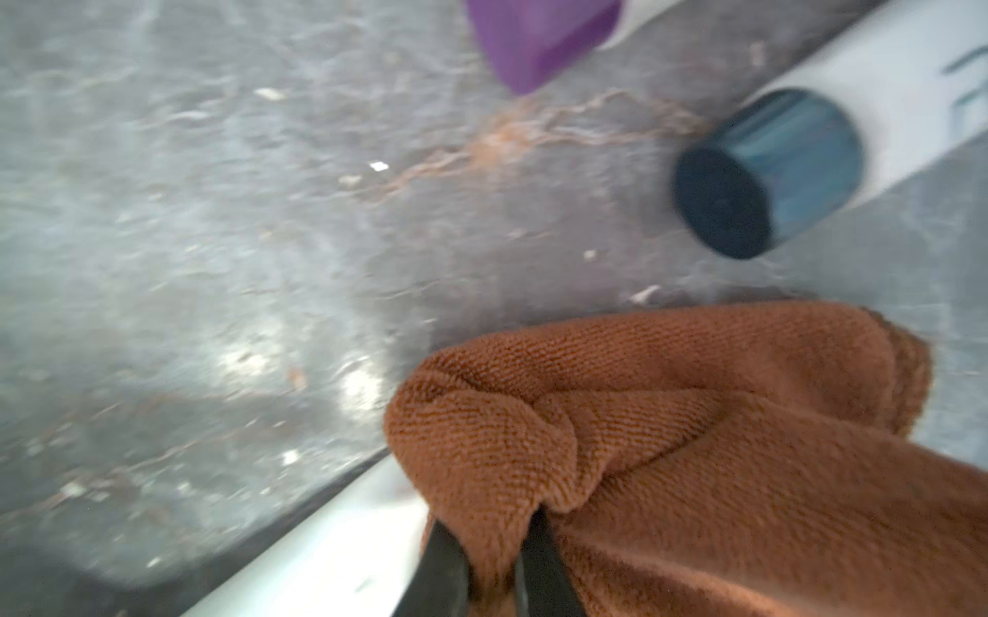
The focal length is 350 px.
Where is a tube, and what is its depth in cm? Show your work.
Position in the image: (883, 101)
Edge pixels: (805, 61), (886, 188)
Size in the image = √((886 − 805)² + (188 − 61)²) = 151 px
True size ≈ 2.7 cm
Depth = focal length × true size / size in the image = 350 × 2.7 / 151 = 6.3 cm
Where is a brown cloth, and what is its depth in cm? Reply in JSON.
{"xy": [701, 435], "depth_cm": 8.6}
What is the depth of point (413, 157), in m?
0.085
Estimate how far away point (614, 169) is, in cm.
8.9
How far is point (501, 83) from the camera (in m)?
0.082
